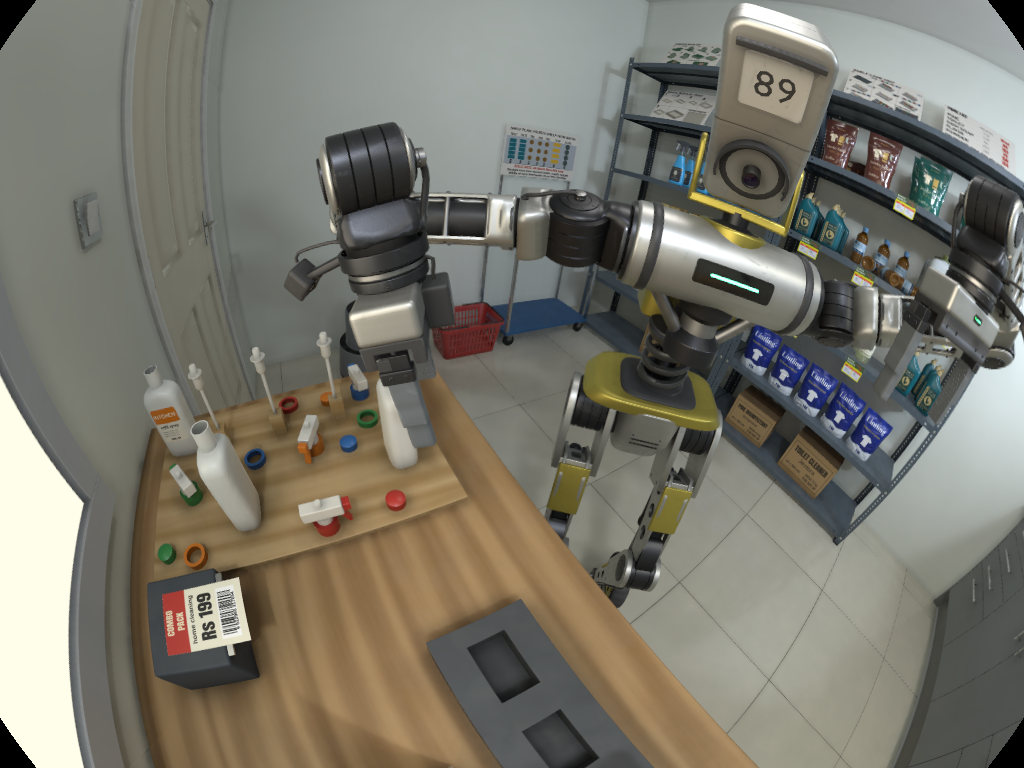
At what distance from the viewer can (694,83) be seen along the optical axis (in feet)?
5.544

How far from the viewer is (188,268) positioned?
846 millimetres

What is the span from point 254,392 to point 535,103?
2.457 m

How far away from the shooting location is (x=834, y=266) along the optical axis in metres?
1.420

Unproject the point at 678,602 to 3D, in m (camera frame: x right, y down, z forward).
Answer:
(0.641, 0.841, 1.146)

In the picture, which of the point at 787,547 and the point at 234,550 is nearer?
the point at 234,550

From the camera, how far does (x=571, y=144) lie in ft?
7.117

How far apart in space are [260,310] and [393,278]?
209.4cm

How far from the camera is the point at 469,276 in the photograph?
2.448 metres

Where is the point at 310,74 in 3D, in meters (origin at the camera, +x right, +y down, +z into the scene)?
(-1.002, -1.539, 1.174)

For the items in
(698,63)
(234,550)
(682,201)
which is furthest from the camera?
(682,201)

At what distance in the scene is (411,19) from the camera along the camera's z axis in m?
1.213

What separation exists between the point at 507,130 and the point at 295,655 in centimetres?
248.3

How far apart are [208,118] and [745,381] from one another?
3.317 metres

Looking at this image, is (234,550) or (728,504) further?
(728,504)

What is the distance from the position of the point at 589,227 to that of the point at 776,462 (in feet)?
6.729

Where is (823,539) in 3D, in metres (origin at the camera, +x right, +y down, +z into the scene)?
(1.687, 0.842, 1.363)

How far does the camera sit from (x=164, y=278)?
2.115ft

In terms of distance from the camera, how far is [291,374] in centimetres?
193.8

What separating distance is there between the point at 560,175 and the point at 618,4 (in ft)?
5.020

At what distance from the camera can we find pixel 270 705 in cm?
23.0

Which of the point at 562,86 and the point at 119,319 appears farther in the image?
the point at 562,86

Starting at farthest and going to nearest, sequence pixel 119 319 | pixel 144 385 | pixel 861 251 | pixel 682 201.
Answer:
pixel 682 201 > pixel 861 251 > pixel 144 385 > pixel 119 319
